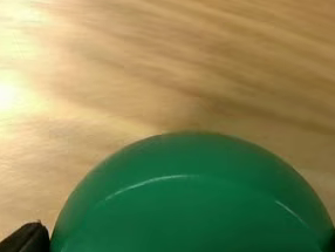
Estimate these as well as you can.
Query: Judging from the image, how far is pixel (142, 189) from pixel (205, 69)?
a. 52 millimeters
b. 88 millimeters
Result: a
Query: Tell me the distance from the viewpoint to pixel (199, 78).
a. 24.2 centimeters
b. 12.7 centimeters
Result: b
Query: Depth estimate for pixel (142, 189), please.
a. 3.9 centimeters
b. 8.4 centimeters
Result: b
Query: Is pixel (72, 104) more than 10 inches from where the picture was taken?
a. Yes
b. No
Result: b
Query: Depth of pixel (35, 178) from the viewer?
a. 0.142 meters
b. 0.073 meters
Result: a
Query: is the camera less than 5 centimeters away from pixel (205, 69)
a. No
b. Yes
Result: a
